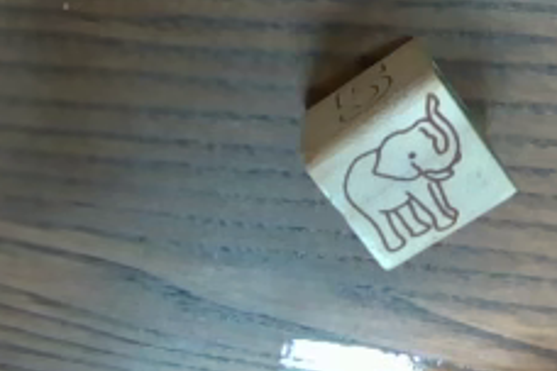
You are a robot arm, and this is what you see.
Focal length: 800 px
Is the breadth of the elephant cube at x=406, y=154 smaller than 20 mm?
No
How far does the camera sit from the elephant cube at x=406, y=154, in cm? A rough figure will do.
Roughly 15 cm
